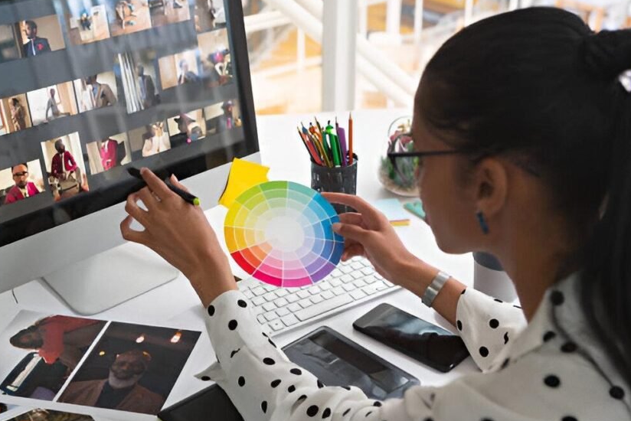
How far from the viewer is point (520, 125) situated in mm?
636

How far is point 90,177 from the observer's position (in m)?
1.04

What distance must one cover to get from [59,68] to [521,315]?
674mm

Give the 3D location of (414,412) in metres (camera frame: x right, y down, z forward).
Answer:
(0.09, 0.18, 0.67)

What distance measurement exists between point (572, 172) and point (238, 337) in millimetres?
426

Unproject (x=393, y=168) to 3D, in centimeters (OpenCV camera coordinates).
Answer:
(15, -8, 141)

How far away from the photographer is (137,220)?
1.01m

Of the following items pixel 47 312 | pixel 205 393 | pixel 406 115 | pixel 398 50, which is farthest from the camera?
pixel 398 50

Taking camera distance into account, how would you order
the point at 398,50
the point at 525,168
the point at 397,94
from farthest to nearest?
the point at 398,50, the point at 397,94, the point at 525,168

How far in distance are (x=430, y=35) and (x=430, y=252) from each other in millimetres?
3130

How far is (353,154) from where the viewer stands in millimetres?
1248

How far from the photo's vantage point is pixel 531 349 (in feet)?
2.16

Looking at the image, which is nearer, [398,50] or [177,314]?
[177,314]

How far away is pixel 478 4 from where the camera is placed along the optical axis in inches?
160

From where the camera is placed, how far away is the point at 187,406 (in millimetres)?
892

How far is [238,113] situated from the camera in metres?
1.17

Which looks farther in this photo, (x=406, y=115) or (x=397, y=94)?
(x=397, y=94)

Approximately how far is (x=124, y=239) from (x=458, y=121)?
23.5 inches

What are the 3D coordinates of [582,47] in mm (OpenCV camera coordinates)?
(224, -136, 634)

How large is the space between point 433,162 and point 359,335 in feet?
1.28

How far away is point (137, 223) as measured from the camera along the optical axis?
44.5 inches

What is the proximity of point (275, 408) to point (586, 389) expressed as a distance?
1.07ft

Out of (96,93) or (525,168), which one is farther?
(96,93)
